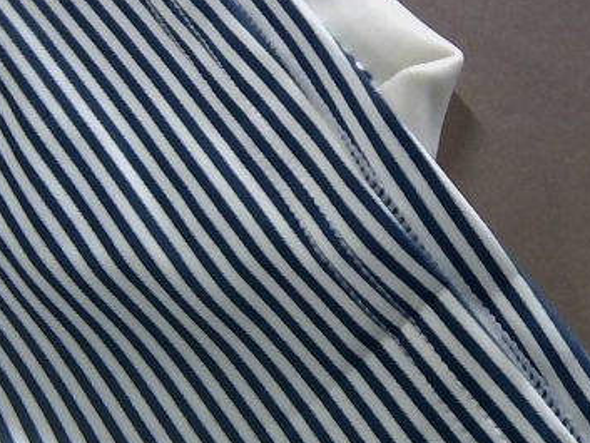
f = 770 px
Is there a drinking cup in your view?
No, there is no drinking cup in view.
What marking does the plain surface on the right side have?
No clear markings, just plain brownish-grey
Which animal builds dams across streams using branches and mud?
A beaver
How far does the camera sit from the striped cloth near column 171, row 340, in mm? Leave out the unit.
207
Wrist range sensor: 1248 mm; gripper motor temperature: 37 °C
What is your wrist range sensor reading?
My wrist range sensor reads 1248 mm.
Please tell me the depth of the point at column 582, row 231 as seen from the camera. In mm, please. Leave out the unit.
190
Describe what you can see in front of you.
Fabric with navy and white stripes fills most of the view, with lines of stitching and a few soft folds. A piece of plain off-white fabric sticks out near the top, and a plain brownish-grey surface shows on the right.
